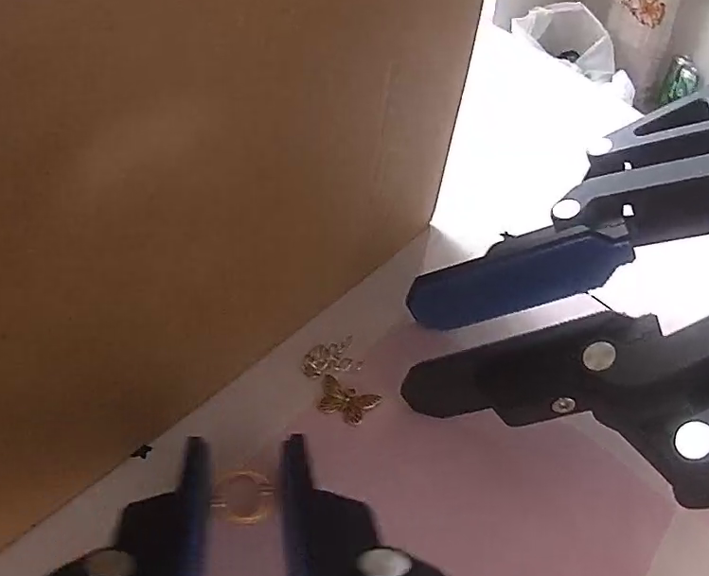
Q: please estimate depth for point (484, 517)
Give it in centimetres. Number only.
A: 11.9
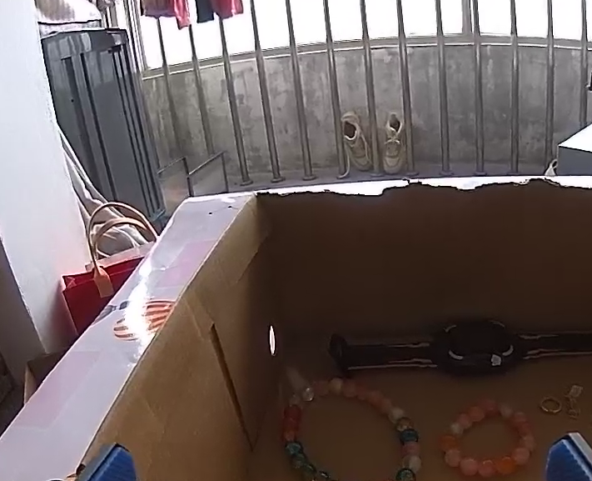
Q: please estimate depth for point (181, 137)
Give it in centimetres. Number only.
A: 226.9
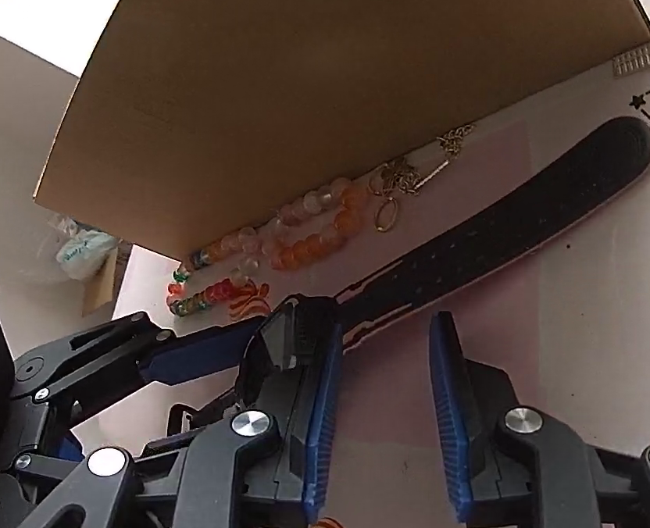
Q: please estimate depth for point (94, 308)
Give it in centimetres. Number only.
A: 125.5
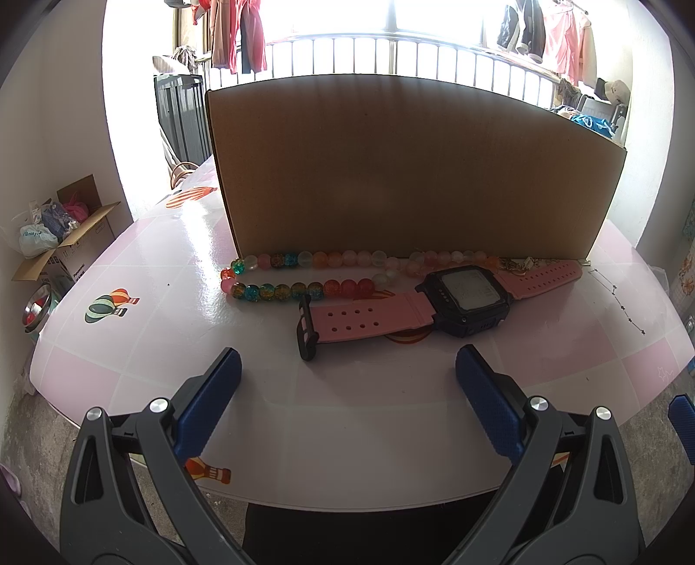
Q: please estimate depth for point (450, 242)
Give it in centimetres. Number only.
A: 16.5
